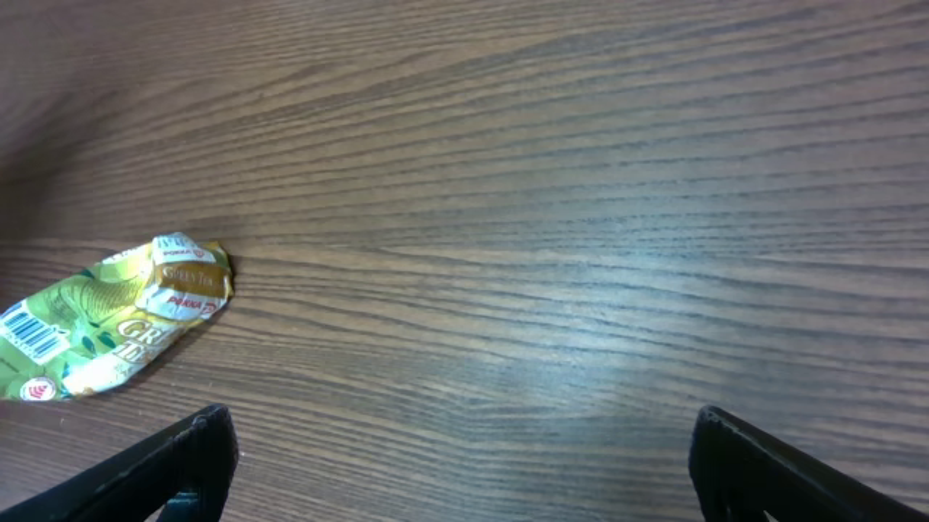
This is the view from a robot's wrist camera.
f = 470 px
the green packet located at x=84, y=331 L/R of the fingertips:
left
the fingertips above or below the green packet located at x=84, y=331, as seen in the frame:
below
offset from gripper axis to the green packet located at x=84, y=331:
left: 204 mm, then down: 69 mm
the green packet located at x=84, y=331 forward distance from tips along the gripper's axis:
140 mm
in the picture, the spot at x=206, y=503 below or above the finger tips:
below
